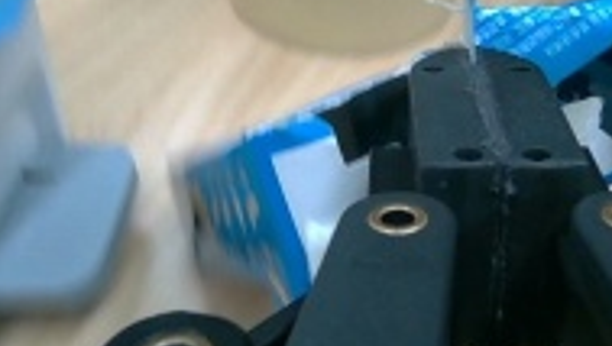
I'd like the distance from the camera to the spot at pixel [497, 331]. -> 3.5 in.
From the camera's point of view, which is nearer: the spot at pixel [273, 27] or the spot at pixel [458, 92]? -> The spot at pixel [458, 92].
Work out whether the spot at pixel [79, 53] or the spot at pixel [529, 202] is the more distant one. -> The spot at pixel [79, 53].
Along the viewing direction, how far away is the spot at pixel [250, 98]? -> 13.9 in.
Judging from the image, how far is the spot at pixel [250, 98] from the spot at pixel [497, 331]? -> 10.8 in.
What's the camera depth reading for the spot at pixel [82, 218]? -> 10.2 in.
